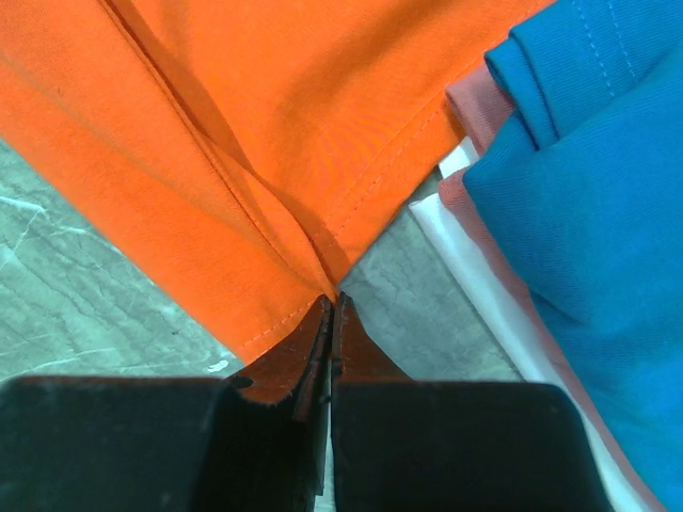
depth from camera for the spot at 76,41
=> That's 4.7in.
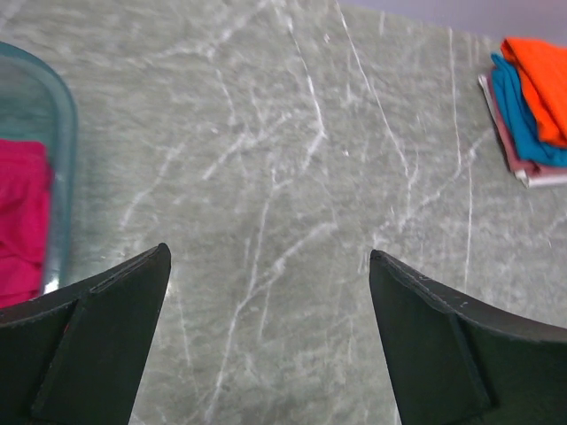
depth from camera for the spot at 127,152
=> That's 14.9in.
